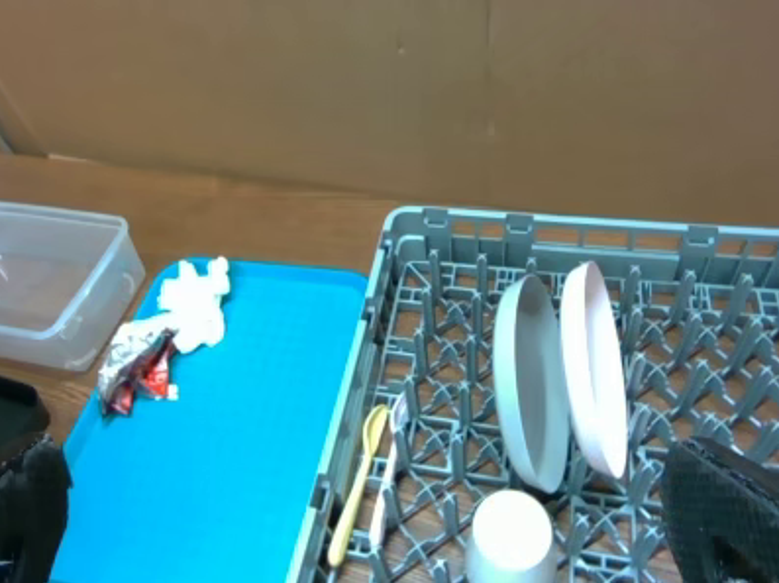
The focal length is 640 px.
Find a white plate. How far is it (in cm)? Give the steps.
Location: (522, 417)
Opposite edges: (516, 282), (542, 489)
Apparent size = √((542 - 516)² + (489 - 282)²) = 209 px
True size ≈ 16.8 cm
Distance from the camera = focal length × true size / apparent size = 640 × 16.8 / 209 = 51.4 cm
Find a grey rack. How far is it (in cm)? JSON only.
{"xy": [772, 368], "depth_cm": 63.6}
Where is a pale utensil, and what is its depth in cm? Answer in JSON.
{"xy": [375, 423], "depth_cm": 63.3}
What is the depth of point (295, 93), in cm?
83.2
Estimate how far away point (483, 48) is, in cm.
69.8
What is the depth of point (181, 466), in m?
0.669
